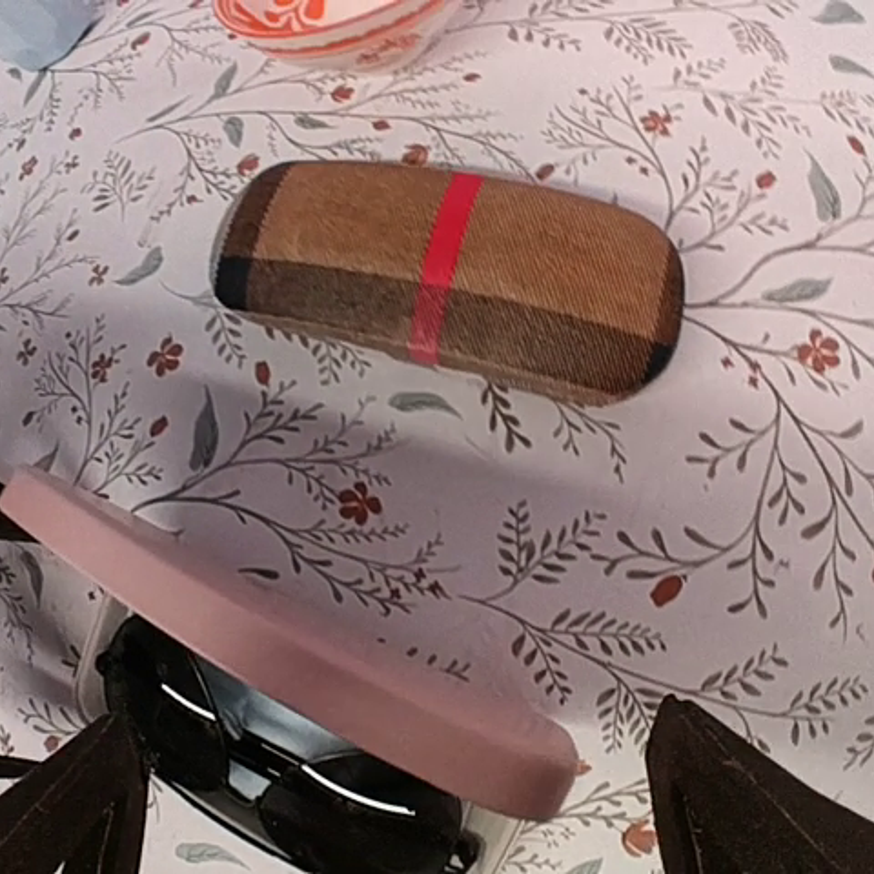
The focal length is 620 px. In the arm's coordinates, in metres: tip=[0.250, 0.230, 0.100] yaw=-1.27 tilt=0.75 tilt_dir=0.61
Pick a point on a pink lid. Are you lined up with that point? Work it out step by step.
Pink lid: pixel (477, 745)
Going straight down, the gripper lands at: (412, 737)
Offset right in the image: about 0.011 m
Offset up in the image: about -0.001 m
Image right, in the arm's axes = (cos(yaw), sin(yaw)) = (cos(-1.27), sin(-1.27)) = (0.296, -0.955)
Image up, in the arm's axes = (-sin(yaw), cos(yaw)) = (0.955, 0.296)
Move = offset right * image right + offset up * image up = 0.011 * (0.296, -0.955) + (-0.001) * (0.955, 0.296) = (0.002, -0.011) m
Goal = tip + move = (0.250, 0.230) + (0.002, -0.011) = (0.252, 0.219) m
Length of the move = sqrt(0.002^2 + (-0.011)^2) = 0.011 m
Lined up (within 0.02 m)? 0.011 < 0.02, so yes
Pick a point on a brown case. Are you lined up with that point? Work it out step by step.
Brown case: pixel (538, 290)
Going straight down, the gripper lands at: (412, 737)
Offset right in the image: about 0.028 m
Offset up in the image: about 0.106 m
Image right, in the arm's axes = (cos(yaw), sin(yaw)) = (cos(-1.27), sin(-1.27)) = (0.296, -0.955)
Image up, in the arm's axes = (-sin(yaw), cos(yaw)) = (0.955, 0.296)
Move = offset right * image right + offset up * image up = 0.028 * (0.296, -0.955) + 0.106 * (0.955, 0.296) = (0.110, 0.005) m
Goal = tip + move = (0.250, 0.230) + (0.110, 0.005) = (0.360, 0.235) m
Length of the move = sqrt(0.110^2 + 0.005^2) = 0.110 m
Lined up (within 0.02 m)? 0.110 >= 0.02, so no
